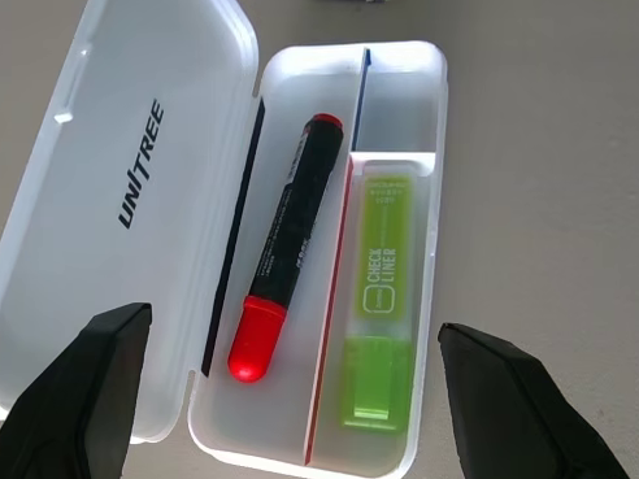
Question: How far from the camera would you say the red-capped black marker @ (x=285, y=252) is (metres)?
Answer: Roughly 0.216m

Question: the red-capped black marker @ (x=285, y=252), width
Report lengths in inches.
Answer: Roughly 0.7in

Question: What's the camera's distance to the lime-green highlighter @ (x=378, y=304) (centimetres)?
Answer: Roughly 19.9cm

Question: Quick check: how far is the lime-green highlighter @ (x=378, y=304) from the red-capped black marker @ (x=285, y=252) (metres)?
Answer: Roughly 0.045m

